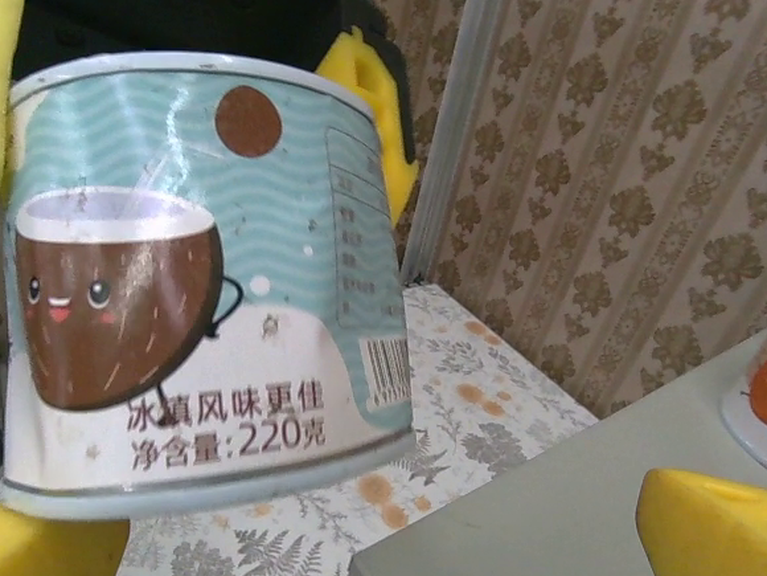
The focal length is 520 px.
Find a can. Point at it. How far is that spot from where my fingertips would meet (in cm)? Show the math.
Where the fingertips would meet: pixel (383, 498), depth ≈ 9.3 cm
Can: pixel (209, 347), depth ≈ 7.0 cm
Forward = object depth - fingertip depth = 7.0 - 9.3 = -2.3 cm
Right of the fingertips ≈ -2.4 cm
Down from the fingertips ≈ -2.9 cm
Straight-line distance = √(forward² + right² + down²) = √((-2.3)² + (-2.4)² + (-2.9)²) = 4.4 cm
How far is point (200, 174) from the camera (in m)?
0.072
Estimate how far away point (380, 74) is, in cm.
14.4
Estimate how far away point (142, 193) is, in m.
0.070
